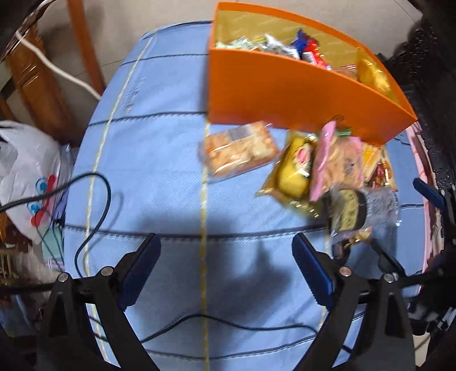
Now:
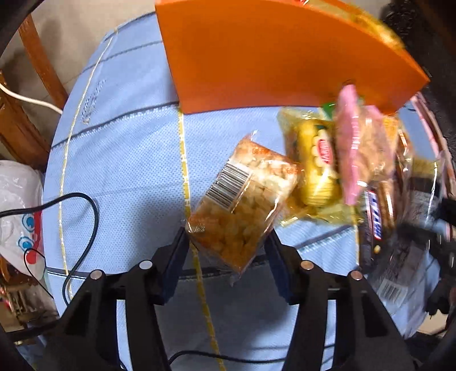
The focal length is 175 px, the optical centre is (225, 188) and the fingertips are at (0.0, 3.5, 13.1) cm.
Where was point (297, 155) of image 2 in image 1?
[285, 156]
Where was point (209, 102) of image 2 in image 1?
[231, 117]
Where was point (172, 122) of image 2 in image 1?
[201, 127]
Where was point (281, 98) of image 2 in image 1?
[288, 122]
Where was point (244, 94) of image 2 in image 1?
[259, 116]
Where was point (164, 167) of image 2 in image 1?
[190, 159]
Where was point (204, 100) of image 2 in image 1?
[227, 115]
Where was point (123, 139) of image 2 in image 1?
[159, 132]
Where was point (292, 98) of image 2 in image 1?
[297, 124]
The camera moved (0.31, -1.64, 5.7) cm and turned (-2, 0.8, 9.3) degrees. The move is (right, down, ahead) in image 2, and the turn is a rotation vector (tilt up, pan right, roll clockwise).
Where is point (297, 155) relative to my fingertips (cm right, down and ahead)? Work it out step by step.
Match in image 1: (285, 156)
Lens distortion: too large to triangulate
Depth by eye ≈ 14.0 cm
Right of the camera ≈ 6.1 cm
Down from the camera ≈ -2.9 cm
Offset = (right, down, depth) − fingertips = (6.1, -2.9, 14.0) − (0.0, 3.5, 13.1) = (6.1, -6.4, 0.9) cm
Is that point where the fingertips would close? no
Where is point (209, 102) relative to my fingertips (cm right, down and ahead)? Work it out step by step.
Match in image 1: (231, 117)
Lens distortion: small
Corrected for the turn = (231, 117) rotated by (2, -0.8, -9.3) degrees = (216, 110)
Disparity in y = 110 − 102 = 8 px, too small to triangulate
Depth by eye ≈ 14.7 cm
Right of the camera ≈ -1.5 cm
Down from the camera ≈ -8.0 cm
Offset = (right, down, depth) − fingertips = (-1.5, -8.0, 14.7) − (0.0, 3.5, 13.1) = (-1.5, -11.5, 1.6) cm
Is that point where the fingertips would close? no
